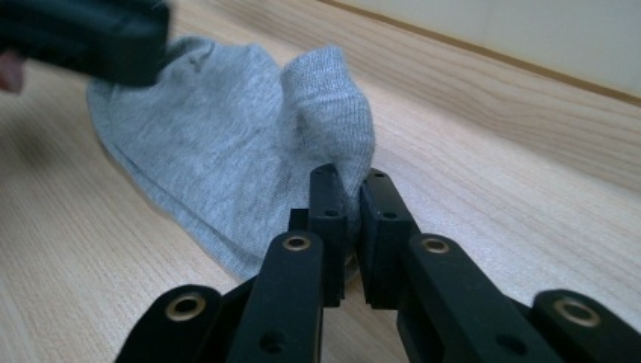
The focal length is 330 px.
The estimated depth of the point at (x=251, y=162) from the camera is twelve centimetres.
From the lens, the grey sock at (x=227, y=159) is about thirteen centimetres away.
The camera sees the point at (x=408, y=147) at a depth of thirteen centimetres.
From the lens, the point at (x=557, y=283) is about ten centimetres away.
Of the point at (x=310, y=85) and the point at (x=504, y=142), the camera is closer to the point at (x=310, y=85).
In camera coordinates, the point at (x=584, y=59) has a depth of thirteen centimetres.
